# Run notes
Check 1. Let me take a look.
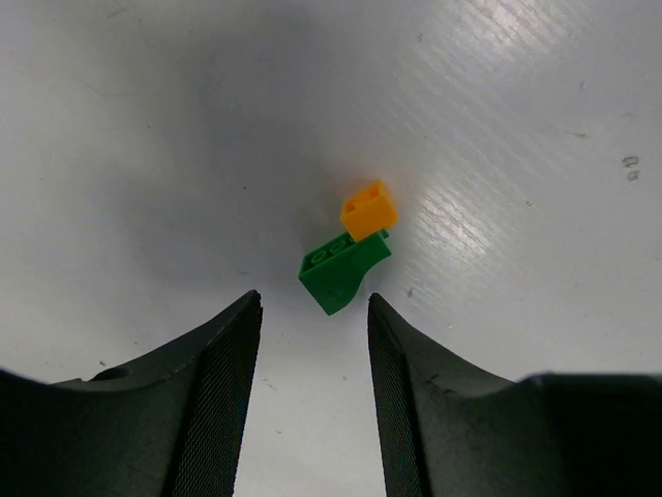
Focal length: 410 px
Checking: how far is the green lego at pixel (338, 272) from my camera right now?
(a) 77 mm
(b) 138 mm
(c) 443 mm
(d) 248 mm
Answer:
b
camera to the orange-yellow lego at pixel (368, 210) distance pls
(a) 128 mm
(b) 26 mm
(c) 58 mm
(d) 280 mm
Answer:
a
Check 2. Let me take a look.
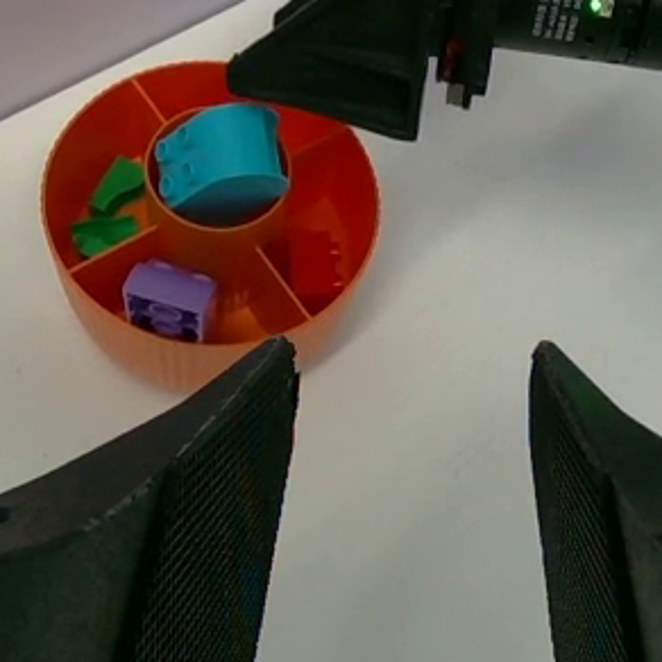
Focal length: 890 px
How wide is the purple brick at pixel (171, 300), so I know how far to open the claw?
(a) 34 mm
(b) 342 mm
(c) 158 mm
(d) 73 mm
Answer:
a
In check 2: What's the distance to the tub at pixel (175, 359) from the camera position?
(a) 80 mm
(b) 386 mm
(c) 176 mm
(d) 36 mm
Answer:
b
